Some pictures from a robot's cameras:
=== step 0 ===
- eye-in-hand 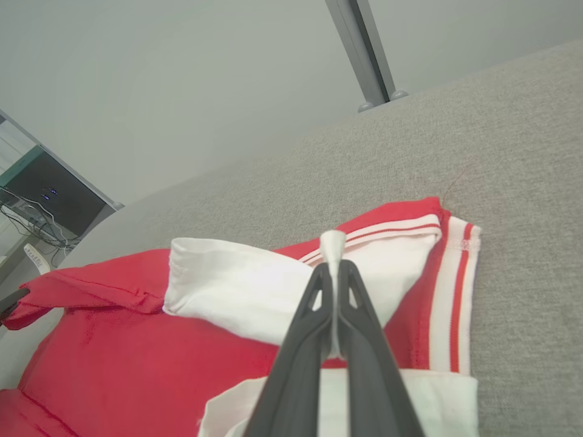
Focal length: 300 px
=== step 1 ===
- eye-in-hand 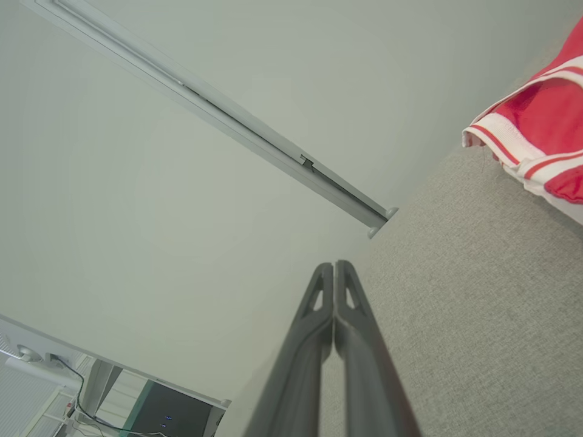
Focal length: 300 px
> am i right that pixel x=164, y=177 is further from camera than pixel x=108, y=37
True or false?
true
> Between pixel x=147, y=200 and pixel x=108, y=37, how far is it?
15 inches
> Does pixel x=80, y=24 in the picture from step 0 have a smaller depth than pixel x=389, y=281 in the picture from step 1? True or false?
false
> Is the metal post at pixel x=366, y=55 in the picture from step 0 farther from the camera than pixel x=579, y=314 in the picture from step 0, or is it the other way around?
the metal post at pixel x=366, y=55 in the picture from step 0
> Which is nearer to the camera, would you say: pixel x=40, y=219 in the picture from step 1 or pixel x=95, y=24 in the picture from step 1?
pixel x=95, y=24 in the picture from step 1
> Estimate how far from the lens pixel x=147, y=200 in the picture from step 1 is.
34 inches
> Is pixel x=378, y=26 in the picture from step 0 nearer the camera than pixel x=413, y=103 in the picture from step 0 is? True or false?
false
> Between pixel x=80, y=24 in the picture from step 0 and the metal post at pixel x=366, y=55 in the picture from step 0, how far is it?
25 inches
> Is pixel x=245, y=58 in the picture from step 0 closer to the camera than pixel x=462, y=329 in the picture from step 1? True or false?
false
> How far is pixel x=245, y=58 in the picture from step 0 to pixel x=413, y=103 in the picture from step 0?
19 inches
